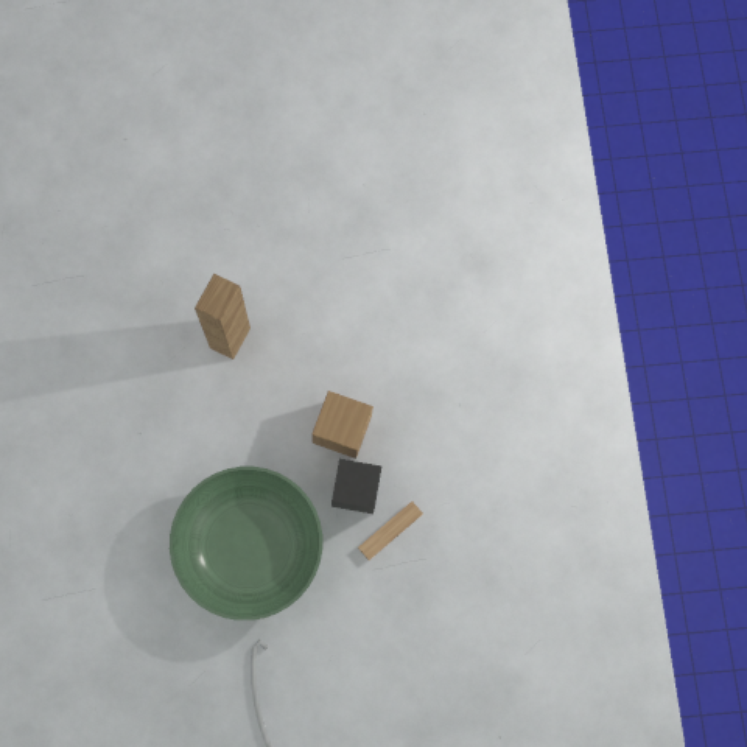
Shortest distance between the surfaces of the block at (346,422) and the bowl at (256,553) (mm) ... 41
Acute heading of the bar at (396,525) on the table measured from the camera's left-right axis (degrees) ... 41
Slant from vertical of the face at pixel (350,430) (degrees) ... 90
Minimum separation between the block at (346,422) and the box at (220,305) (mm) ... 93
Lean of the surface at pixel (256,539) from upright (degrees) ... 90
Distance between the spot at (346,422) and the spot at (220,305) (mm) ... 152
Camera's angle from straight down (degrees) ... 14
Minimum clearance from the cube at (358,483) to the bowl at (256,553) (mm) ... 15
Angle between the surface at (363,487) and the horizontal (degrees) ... 0
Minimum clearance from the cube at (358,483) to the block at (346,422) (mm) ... 8
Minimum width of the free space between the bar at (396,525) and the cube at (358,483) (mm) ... 14
